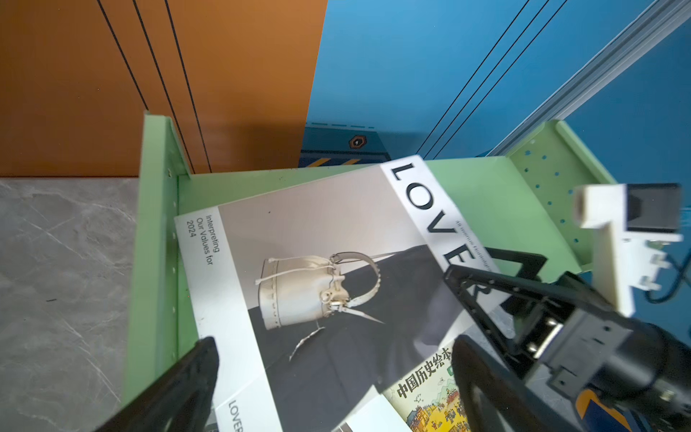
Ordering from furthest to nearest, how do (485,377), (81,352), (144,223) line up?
(81,352)
(144,223)
(485,377)

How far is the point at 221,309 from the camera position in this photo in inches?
6.90

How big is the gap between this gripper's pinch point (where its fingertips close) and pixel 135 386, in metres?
0.094

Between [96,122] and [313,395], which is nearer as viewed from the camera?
[313,395]

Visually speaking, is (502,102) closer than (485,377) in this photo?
No

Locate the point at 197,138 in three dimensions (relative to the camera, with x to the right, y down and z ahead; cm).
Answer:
(-28.5, -13.9, 49.0)

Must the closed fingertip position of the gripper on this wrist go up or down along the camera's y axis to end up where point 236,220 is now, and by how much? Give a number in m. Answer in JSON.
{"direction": "up", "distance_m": 0.043}

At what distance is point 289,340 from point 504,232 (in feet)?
1.036

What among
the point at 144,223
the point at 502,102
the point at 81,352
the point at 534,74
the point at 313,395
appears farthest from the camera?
the point at 502,102

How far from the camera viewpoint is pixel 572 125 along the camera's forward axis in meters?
0.578

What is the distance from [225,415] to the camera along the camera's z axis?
15.0 centimetres

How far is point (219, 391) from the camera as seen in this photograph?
155 mm

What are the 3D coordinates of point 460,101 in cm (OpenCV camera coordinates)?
(28.1, -23.6, 55.2)

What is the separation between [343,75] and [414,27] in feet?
0.434

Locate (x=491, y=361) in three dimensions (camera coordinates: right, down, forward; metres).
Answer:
(0.051, 0.046, 0.079)

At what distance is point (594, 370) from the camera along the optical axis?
0.157 metres

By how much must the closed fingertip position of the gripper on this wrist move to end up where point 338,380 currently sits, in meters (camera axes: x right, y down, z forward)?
(0.000, 0.062, 0.077)

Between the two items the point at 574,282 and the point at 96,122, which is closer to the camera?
the point at 574,282

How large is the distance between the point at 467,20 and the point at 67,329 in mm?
792

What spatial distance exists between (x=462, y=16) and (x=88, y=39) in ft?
1.779

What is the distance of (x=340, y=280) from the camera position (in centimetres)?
20.1

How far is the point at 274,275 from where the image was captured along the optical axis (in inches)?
7.54

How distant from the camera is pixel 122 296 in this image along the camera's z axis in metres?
0.416

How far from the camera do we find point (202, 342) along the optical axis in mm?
85

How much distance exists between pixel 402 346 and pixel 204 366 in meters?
0.147

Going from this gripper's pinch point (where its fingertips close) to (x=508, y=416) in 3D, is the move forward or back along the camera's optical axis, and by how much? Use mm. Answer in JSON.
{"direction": "back", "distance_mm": 26}

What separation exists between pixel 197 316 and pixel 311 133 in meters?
0.437
